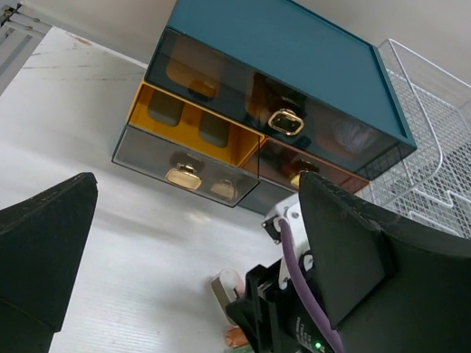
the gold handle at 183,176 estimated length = 38 millimeters
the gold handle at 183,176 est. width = 25 millimeters
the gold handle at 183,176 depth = 382 millimeters
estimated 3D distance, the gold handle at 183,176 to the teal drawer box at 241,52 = 147 millimeters
